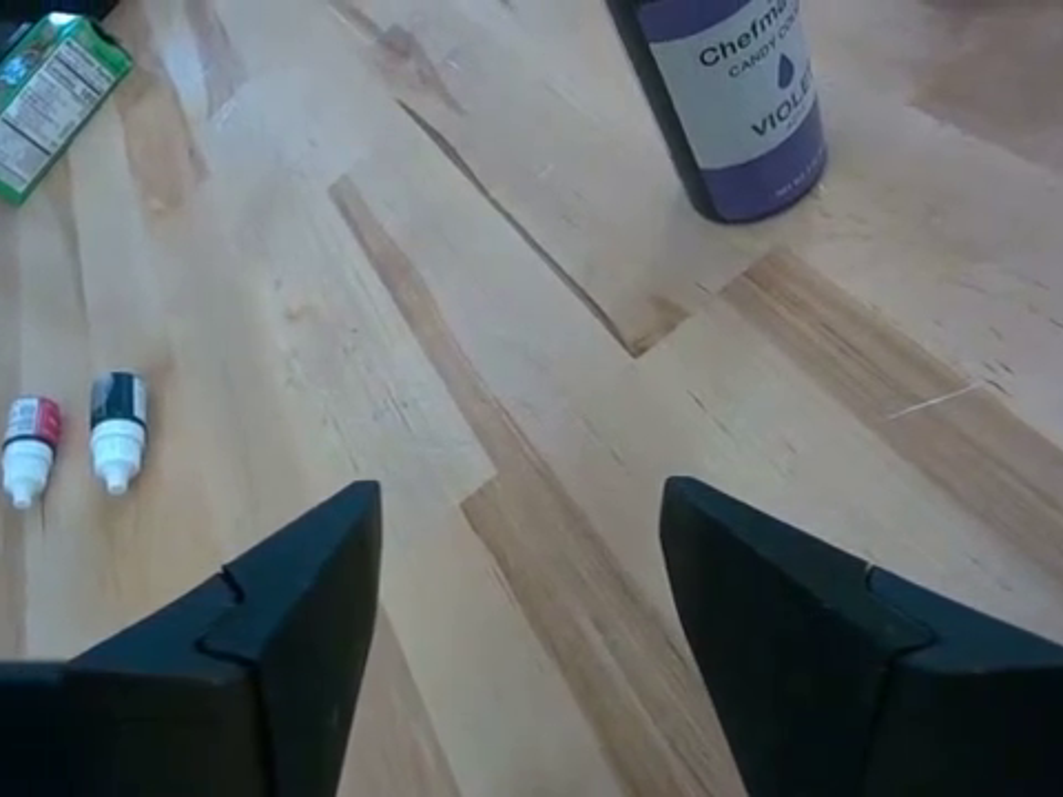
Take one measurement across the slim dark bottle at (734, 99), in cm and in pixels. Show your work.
Real span ≈ 3.4 cm
Edges: (655, 115), (814, 83)
Span in the image = √((814 - 655)² + (115 - 83)²) = 162 px
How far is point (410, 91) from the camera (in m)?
0.284
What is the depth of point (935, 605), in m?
0.067
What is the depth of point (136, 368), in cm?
29.7
